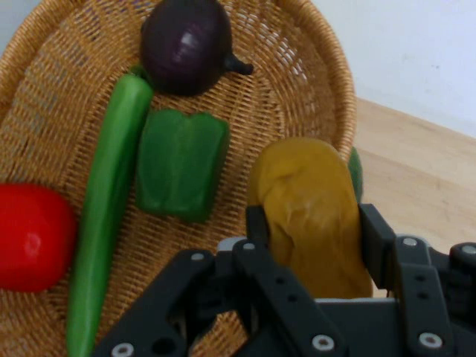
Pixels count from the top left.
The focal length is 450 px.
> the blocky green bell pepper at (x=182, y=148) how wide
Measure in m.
0.059 meters.
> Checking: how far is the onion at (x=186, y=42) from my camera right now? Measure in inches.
12.9 inches.
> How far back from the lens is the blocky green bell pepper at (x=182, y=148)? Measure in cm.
31.5 centimeters.
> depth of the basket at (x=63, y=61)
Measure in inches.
15.1 inches.
